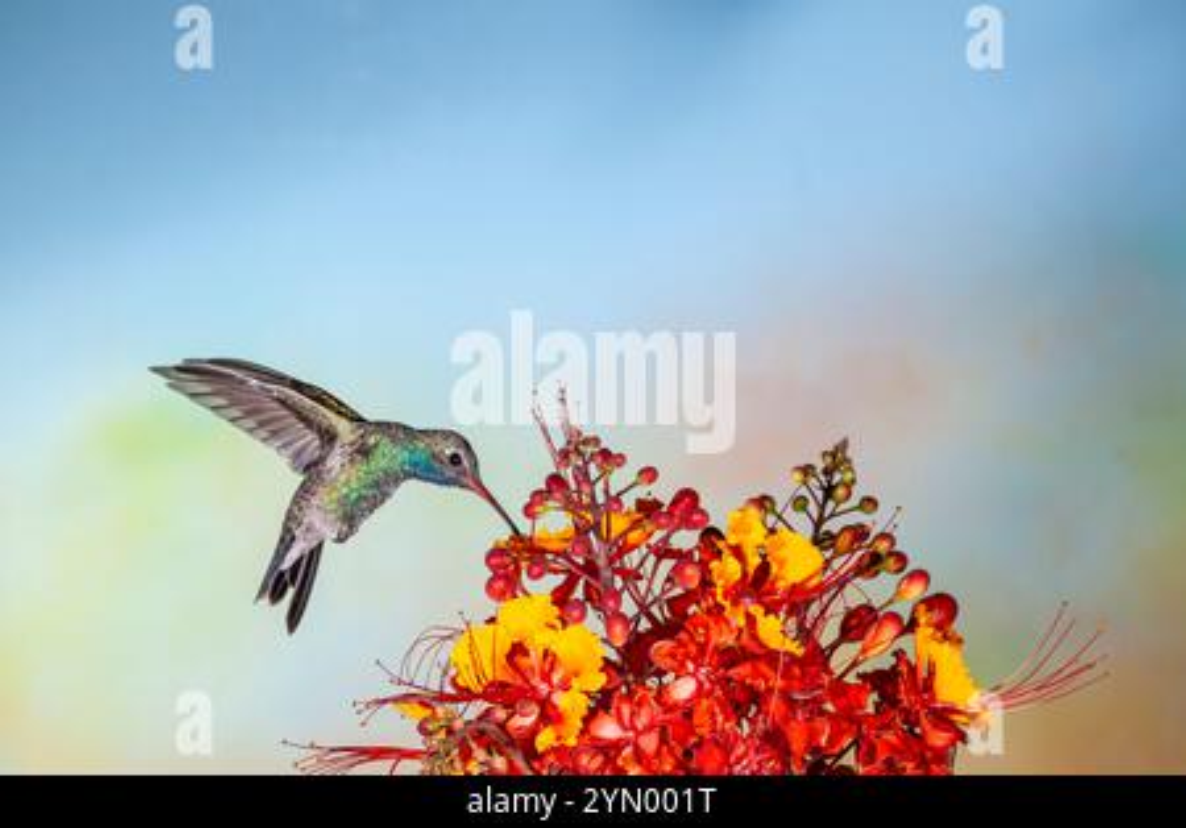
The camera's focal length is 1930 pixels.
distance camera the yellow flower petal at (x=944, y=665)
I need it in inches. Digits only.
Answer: 19.3
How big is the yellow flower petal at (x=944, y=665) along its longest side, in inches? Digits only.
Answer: 0.9
